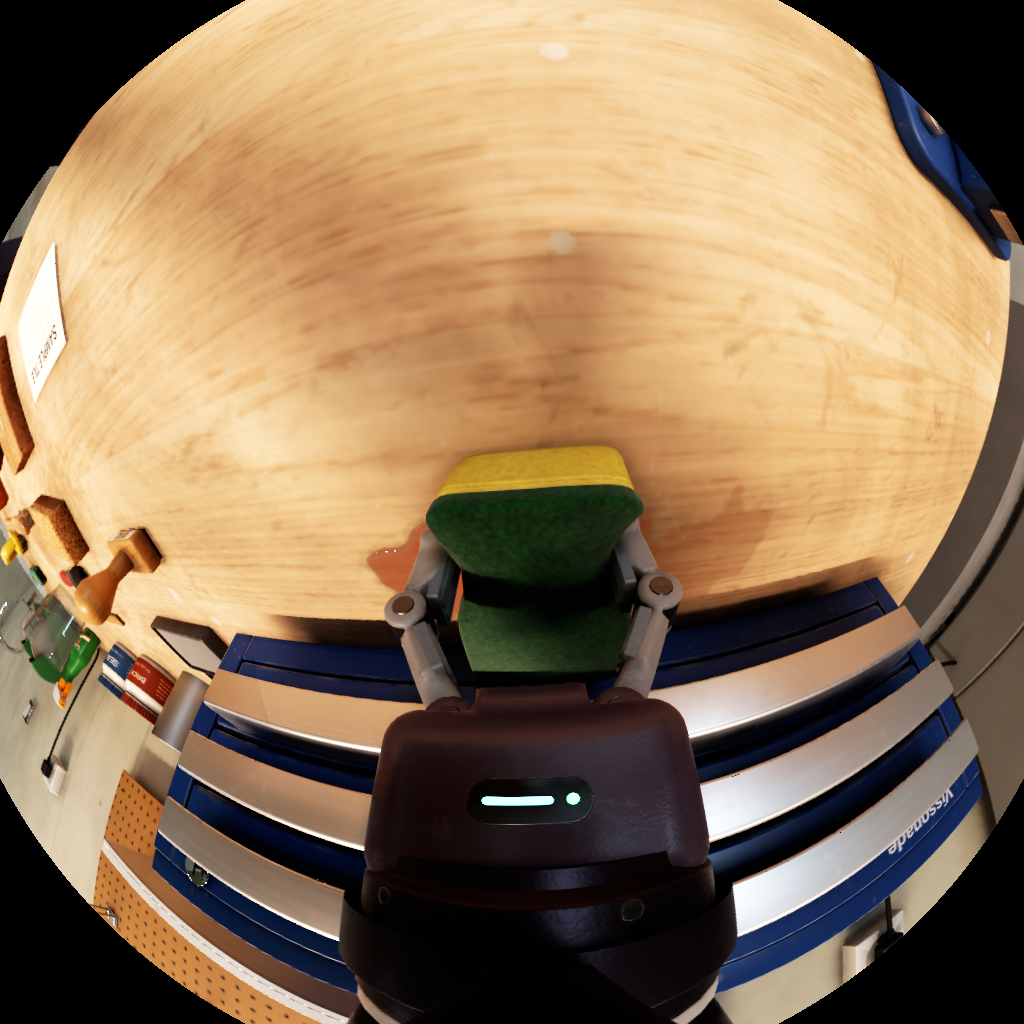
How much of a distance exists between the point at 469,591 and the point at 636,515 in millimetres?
59

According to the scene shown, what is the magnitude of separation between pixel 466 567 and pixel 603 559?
0.138ft

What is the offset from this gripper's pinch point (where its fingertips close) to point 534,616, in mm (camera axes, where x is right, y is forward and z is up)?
(1, -6, -23)

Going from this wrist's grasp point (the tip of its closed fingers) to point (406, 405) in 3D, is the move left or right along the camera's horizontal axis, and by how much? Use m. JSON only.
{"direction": "left", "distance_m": 0.040}

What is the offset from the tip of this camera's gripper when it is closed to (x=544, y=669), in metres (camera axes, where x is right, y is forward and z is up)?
(0.007, 0.015, -0.053)

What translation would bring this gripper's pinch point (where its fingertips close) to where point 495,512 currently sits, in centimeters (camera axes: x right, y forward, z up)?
(-1.0, -3.0, 1.2)

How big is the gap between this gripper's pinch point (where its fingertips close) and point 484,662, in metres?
0.05

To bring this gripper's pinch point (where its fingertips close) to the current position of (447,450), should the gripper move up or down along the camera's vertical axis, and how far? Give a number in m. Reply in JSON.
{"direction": "up", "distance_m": 0.033}

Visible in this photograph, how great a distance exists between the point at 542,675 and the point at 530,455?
93 millimetres

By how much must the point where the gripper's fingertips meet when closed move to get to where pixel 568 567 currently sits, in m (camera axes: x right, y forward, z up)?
(0.010, -0.019, -0.004)

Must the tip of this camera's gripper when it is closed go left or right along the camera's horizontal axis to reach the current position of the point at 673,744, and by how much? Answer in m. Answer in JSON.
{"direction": "right", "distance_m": 0.020}

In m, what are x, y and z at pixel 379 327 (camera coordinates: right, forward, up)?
(-0.040, 0.089, 0.055)

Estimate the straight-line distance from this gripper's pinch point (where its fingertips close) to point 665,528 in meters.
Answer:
0.06

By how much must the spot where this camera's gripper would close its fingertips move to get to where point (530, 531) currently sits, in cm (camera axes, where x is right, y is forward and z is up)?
(-0.1, -2.7, 0.7)

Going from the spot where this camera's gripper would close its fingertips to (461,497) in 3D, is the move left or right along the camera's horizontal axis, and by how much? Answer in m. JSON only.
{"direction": "left", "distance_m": 0.020}

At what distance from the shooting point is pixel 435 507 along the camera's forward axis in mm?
93

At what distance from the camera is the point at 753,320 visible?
83mm

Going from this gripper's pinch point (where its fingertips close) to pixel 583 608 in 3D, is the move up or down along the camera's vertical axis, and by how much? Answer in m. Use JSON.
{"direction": "down", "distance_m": 0.020}

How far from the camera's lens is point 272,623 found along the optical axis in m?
0.18

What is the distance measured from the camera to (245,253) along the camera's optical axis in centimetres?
6.8
